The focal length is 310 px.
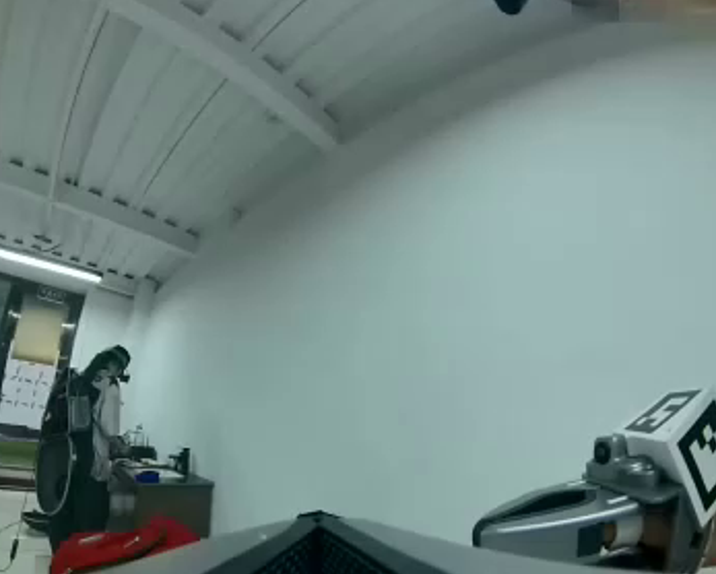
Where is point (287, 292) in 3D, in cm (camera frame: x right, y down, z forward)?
(-38.7, 2.1, 172.2)

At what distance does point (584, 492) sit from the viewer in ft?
0.58

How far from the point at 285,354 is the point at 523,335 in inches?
42.97

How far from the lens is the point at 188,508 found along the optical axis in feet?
4.27

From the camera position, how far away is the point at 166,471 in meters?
1.58

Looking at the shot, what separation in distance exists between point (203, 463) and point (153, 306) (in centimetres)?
242.1

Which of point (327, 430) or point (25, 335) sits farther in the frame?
point (25, 335)

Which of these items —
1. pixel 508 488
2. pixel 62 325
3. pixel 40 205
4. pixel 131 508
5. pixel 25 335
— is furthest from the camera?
pixel 62 325

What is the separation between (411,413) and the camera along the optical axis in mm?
1038

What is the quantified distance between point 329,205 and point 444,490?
4.947 ft

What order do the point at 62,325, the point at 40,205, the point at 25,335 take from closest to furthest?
1. the point at 40,205
2. the point at 25,335
3. the point at 62,325

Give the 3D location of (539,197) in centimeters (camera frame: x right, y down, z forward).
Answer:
(64.4, -34.0, 109.2)

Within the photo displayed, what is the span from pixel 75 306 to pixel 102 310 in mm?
379

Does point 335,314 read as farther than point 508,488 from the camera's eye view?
Yes

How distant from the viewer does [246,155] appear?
7.144 ft

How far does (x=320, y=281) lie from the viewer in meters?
1.58

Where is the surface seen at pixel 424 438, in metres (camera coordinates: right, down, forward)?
(0.240, 0.502, 0.973)

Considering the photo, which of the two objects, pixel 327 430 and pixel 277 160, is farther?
pixel 277 160

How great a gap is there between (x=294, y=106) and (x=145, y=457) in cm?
283.8

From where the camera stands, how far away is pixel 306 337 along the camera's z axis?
59.06 inches

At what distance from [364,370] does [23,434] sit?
4161mm

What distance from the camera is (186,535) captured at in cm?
47.3

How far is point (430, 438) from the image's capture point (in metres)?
0.96
